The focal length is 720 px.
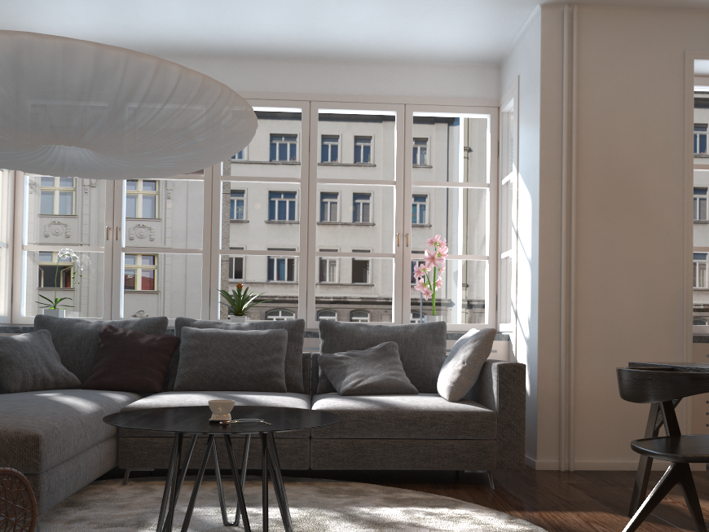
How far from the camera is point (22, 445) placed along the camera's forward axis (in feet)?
8.38

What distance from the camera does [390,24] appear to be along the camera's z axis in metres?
4.77

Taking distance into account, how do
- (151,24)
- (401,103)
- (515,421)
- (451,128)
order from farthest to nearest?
(451,128)
(401,103)
(151,24)
(515,421)

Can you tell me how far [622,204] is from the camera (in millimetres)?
4386

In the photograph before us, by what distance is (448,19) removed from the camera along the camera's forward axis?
4.69 meters

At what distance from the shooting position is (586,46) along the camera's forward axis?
4467 mm

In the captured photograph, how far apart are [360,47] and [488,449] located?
2.96 m

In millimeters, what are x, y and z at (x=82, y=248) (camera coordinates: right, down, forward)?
(-1926, -119, 5129)

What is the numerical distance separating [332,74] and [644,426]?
3.20m

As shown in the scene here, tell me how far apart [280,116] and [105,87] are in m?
60.7

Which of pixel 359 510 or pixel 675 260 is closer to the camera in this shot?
pixel 359 510

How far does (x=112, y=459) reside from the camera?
346 centimetres

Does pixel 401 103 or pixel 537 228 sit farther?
pixel 401 103

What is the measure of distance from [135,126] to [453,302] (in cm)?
5556

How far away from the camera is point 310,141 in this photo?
5286 mm

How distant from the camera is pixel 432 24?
4.77m

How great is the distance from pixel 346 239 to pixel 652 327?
55.7 meters

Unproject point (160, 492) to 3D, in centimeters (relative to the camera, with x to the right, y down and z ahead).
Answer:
(-93, 108, 337)

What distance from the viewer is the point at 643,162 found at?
4416 mm

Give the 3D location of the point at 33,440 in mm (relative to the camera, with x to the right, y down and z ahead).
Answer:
(-1160, 630, 2563)

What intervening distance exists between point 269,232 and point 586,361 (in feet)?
189

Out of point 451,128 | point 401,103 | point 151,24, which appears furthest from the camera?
point 451,128

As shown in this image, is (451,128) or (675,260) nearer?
(675,260)
